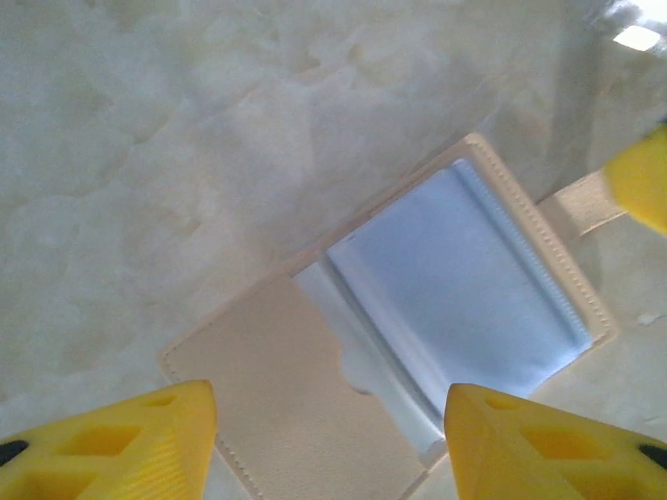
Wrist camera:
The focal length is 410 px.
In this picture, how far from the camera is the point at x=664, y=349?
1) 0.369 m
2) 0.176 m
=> 2) 0.176 m
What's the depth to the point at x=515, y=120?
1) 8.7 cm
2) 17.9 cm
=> 2) 17.9 cm
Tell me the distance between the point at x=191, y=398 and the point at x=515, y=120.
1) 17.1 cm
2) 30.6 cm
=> 1) 17.1 cm
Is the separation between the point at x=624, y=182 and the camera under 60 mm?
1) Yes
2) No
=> 2) No
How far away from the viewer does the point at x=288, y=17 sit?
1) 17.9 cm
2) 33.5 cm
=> 1) 17.9 cm
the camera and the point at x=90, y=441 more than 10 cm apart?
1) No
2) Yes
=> 1) No
